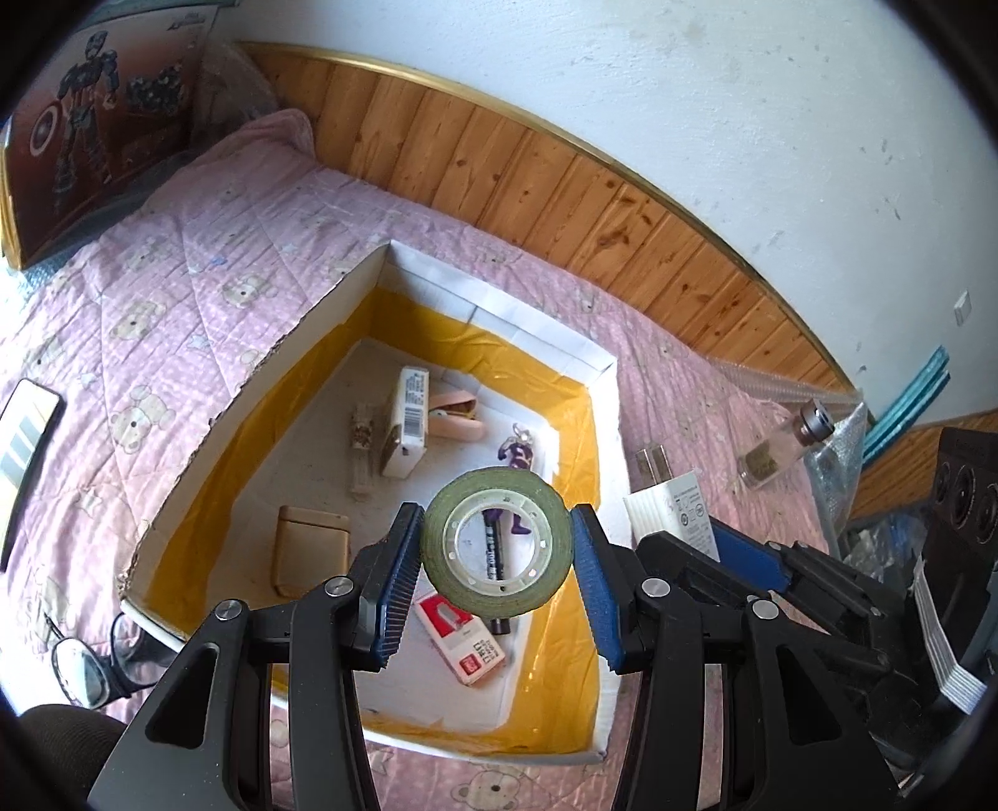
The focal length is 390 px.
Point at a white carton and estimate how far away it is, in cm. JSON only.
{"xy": [409, 418], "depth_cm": 27.3}
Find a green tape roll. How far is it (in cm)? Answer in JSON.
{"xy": [549, 549], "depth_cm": 11.1}
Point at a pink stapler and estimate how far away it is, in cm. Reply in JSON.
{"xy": [455, 418], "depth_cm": 33.2}
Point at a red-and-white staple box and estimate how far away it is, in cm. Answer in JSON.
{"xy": [461, 636], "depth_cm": 23.0}
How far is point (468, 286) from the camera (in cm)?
29.7
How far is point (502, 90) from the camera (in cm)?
44.6
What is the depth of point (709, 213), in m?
0.531
